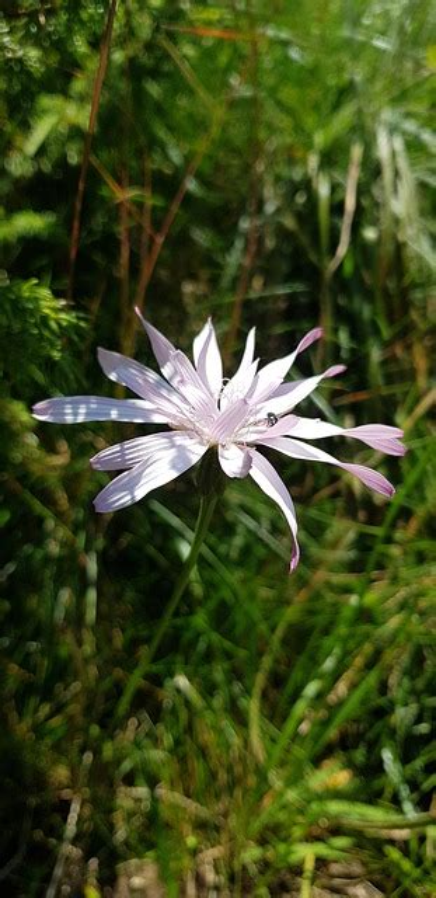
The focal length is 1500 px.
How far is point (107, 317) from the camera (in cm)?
29.1
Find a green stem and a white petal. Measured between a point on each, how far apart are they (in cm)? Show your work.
Green stem: pixel (171, 605), depth ≈ 20.2 cm
White petal: pixel (97, 410), depth ≈ 18.9 cm
Gap in the image plane ≈ 2.7 cm
Depth gap = 20.2 - 18.9 = 1.3 cm
Distance = sqrt(gap in the image plane^2 + depth gap^2) = sqrt(2.7^2 + 1.3^2) = 3.0 cm
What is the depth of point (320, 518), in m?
0.294
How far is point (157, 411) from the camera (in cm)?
19.6
